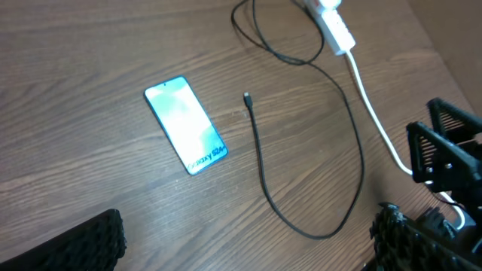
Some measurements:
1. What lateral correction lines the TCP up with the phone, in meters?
left by 0.08
